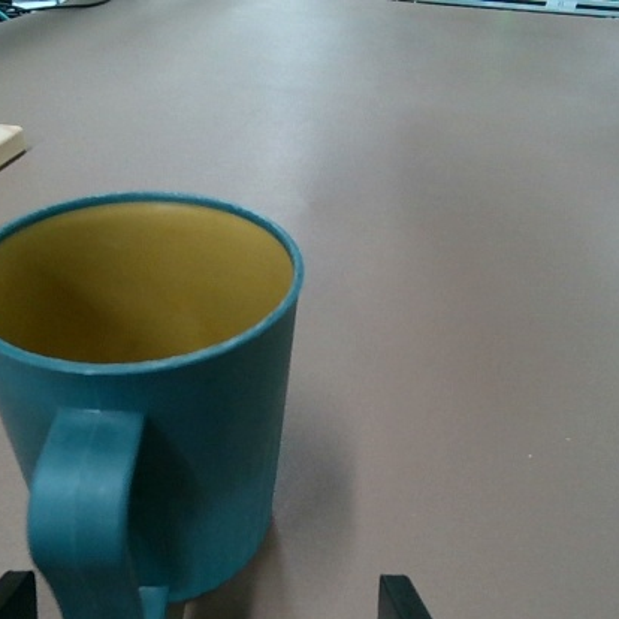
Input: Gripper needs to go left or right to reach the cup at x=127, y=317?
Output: left
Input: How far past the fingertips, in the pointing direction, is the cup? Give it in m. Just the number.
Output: 0.021
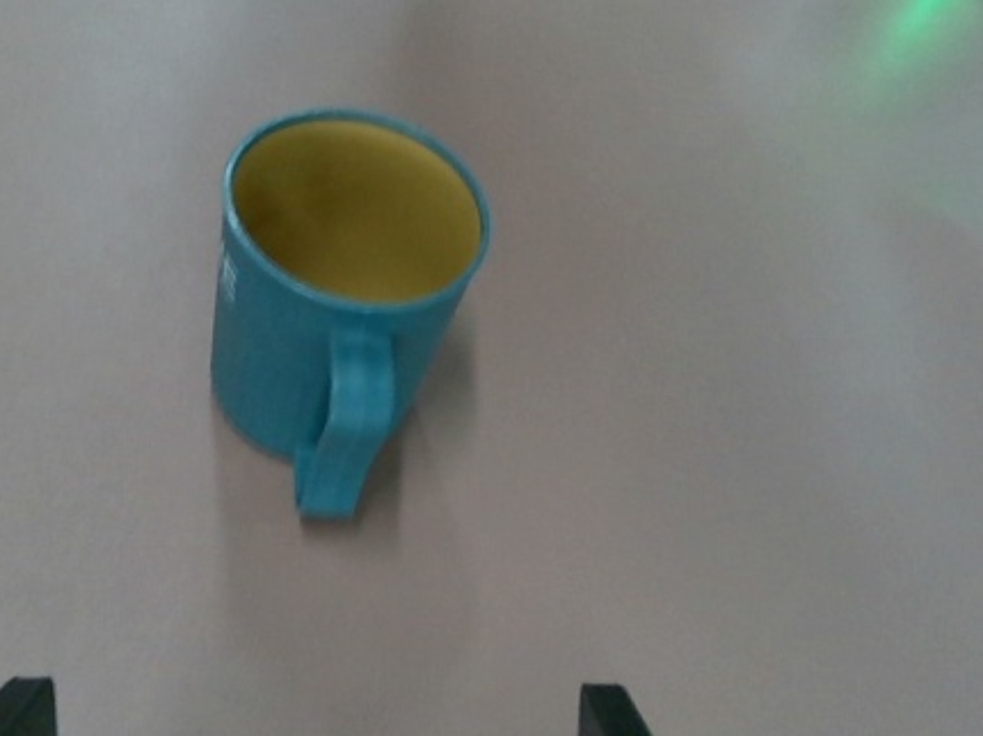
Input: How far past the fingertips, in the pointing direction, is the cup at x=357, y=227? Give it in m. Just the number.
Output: 0.149
